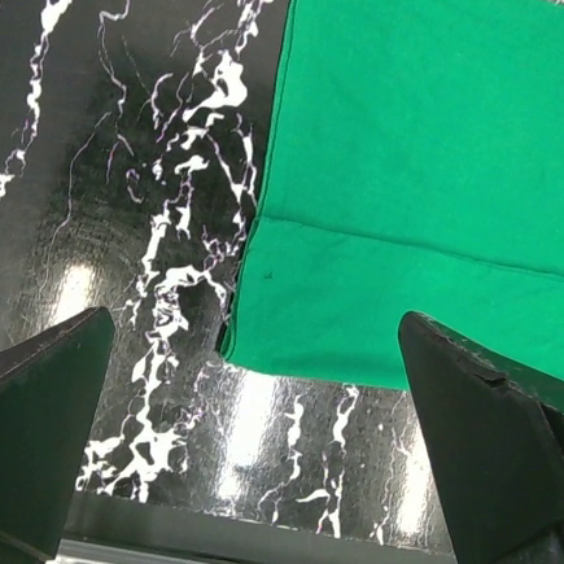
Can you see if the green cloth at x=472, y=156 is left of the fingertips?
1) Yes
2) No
2
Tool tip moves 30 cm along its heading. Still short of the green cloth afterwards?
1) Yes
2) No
2
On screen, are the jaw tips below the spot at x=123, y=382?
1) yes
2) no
2
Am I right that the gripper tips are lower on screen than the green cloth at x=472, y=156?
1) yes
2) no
1
